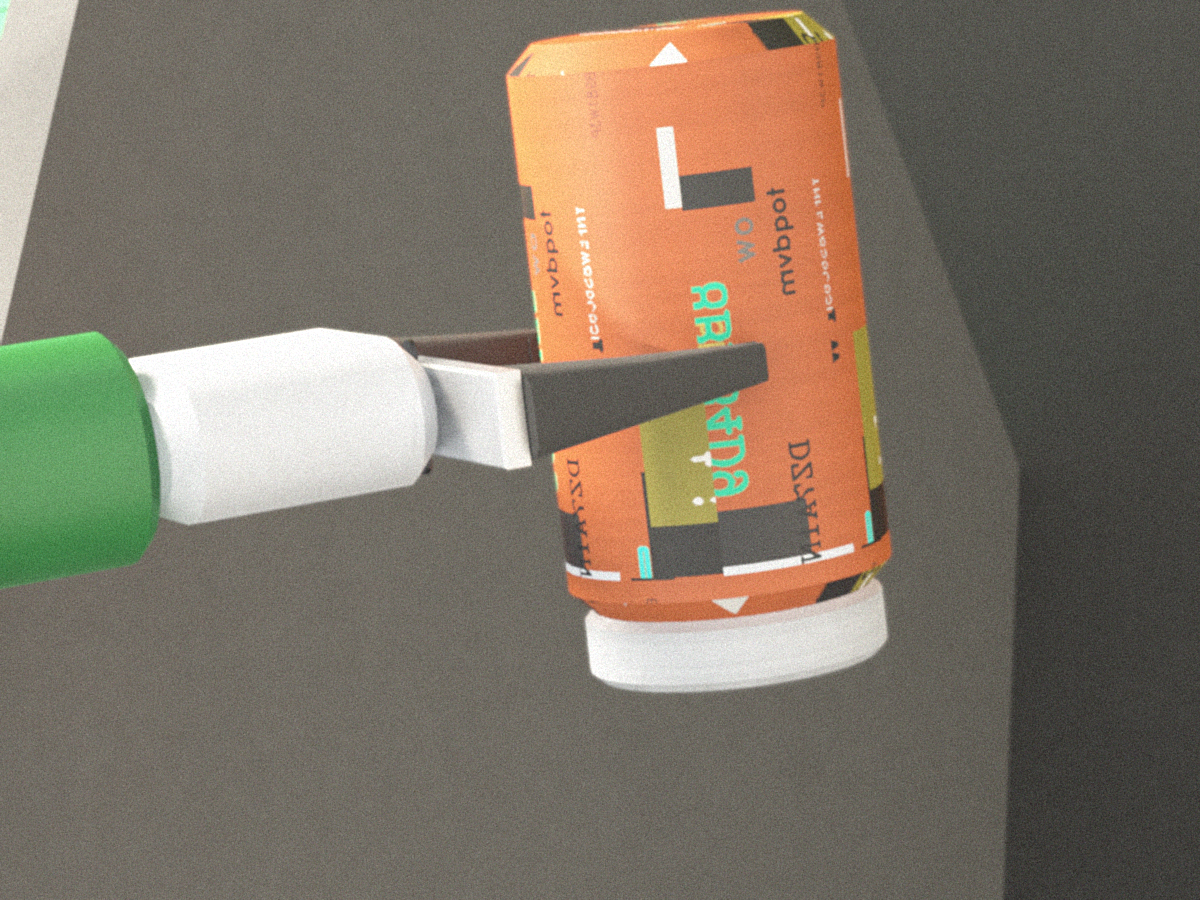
* **camera-nearest of the spot at pixel [418, 637] and the jar @ [696, 250]:** the jar @ [696, 250]
* **the spot at pixel [340, 9]-the spot at pixel [599, 633] closer to camera:** the spot at pixel [599, 633]
* **lens-to-spot at pixel [703, 636] distance:** 87cm
* **extra camera distance the spot at pixel [1015, 111] compared to the spot at pixel [1185, 882]:** 33cm
* **the spot at pixel [393, 869] z distance from camera:** 121cm
* **point-to-point distance the jar @ [696, 250]–the spot at pixel [1185, 882]:** 116cm
